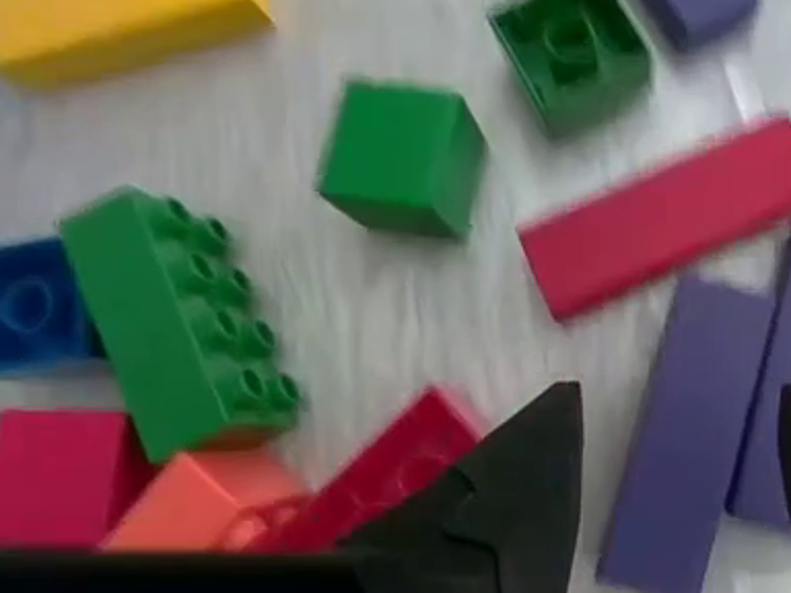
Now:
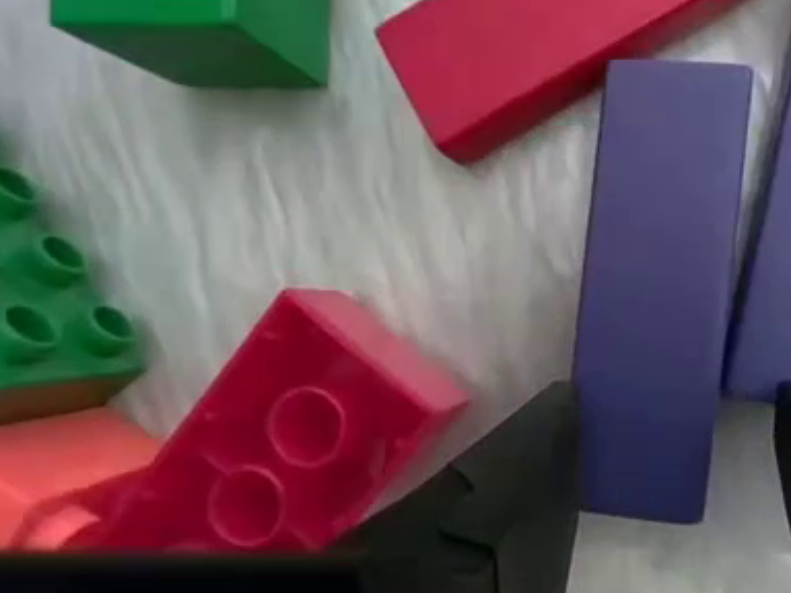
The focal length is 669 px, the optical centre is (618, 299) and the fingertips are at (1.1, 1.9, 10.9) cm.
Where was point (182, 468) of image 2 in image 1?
[334, 499]
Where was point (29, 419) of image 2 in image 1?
[224, 450]
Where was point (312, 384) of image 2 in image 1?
[434, 452]
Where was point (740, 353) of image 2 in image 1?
[743, 482]
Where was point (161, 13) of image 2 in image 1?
[388, 196]
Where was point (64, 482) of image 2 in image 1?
[250, 500]
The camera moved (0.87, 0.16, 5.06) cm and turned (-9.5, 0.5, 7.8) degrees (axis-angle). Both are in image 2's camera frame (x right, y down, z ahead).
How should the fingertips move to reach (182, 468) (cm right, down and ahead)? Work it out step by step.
Same point in image 1: (334, 499)
Lens distortion: small
Corrected for the turn = (334, 499) rotated by (9.5, -0.5, -7.8) degrees = (360, 419)
Disparity in x = 360 − 182 = 178 px
Pixels from centre = 360 − 618 = -258 px
Depth = (focal length × move right − pixels from centre × move ahead) ÷ disparity = (669 × 0.87 − (-258) × 5.06) ÷ 178 = (582.03 − (-1305.48)) ÷ 178 = 1887.51 ÷ 178 = 10.6 cm
Right of the camera = (x − centre x) × depth ÷ focal length = (182 − 618) × 10.6 ÷ 669 = -6.9 cm
Down from the camera = (y − centre y) × depth ÷ focal length = (468 − 299) × 10.6 ÷ 669 = 2.7 cm
Offset = (right, down, depth) − fingertips = (-6.9, 2.7, 10.6) − (1.1, 1.9, 10.9) = (-8.0, 0.8, -0.3) cm
Would the fingertips close on that exact spot? no
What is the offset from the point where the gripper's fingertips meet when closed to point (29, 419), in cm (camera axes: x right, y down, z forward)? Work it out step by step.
Same point in image 1: (224, 450)
Lens distortion: small
Corrected for the turn = (224, 450) rotated by (9.5, -0.5, -7.8) degrees = (244, 388)
Disparity in x = 244 − 29 = 215 px
Pixels from centre = 244 − 618 = -374 px
Depth = (focal length × move right − pixels from centre × move ahead) ÷ disparity = (669 × 0.87 − (-374) × 5.06) ÷ 215 = (582.03 − (-1892.44)) ÷ 215 = 2474.47 ÷ 215 = 11.5 cm
Right of the camera ≈ -10.3 cm
Down from the camera ≈ 2.1 cm
Offset = (right, down, depth) − fingertips = (-10.3, 2.1, 11.5) − (1.1, 1.9, 10.9) = (-11.4, 0.2, 0.6) cm
Would the fingertips close on that exact spot? no
